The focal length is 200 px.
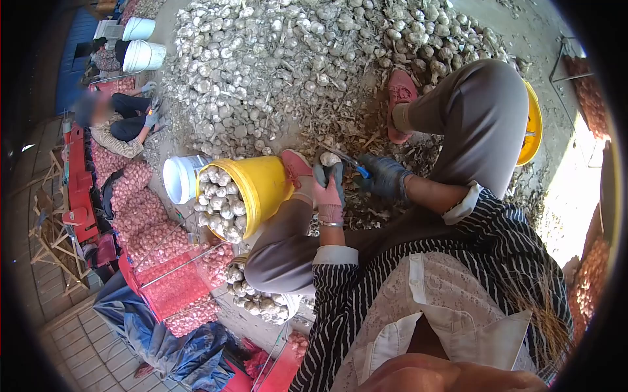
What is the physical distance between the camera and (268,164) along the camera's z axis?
2.458ft

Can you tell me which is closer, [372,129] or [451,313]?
[451,313]

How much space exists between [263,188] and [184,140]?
93.4cm

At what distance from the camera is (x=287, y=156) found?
78.0 cm

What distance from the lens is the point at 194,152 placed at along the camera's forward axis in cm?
113.2

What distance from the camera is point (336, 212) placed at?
436 millimetres

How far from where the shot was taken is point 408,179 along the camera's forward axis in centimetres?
36.6

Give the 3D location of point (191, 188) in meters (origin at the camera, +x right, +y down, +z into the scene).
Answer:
(-0.610, -0.026, 0.903)

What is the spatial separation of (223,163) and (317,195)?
35.5cm

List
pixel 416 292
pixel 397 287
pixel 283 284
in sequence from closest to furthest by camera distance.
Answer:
pixel 416 292 < pixel 397 287 < pixel 283 284

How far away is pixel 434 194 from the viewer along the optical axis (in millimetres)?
332

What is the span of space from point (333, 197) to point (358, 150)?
332 millimetres

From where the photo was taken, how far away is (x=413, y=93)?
524 millimetres

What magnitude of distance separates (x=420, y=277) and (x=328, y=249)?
0.228 metres

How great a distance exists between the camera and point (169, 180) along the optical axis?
91.9cm

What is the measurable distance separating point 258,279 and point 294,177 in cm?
39.8

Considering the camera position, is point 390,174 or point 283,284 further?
point 283,284

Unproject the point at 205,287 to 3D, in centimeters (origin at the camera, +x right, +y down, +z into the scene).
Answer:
(-96.3, 85.6, 150.9)

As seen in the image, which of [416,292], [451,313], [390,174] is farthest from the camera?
[390,174]

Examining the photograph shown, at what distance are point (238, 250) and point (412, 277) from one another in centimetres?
113.7

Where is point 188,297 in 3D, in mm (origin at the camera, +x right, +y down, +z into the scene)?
(-1076, 922, 1362)

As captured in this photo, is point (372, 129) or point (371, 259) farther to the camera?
point (372, 129)

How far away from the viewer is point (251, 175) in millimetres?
619
